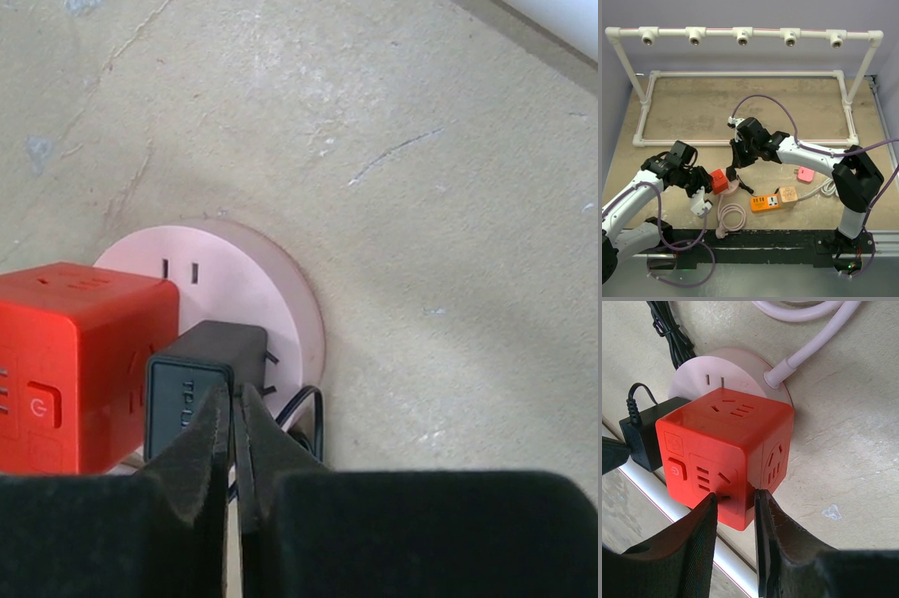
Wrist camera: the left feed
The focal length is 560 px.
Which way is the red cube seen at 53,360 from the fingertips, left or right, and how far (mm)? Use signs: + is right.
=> -53
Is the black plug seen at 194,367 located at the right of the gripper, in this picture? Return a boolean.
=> false
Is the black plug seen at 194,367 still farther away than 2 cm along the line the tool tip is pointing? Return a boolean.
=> false
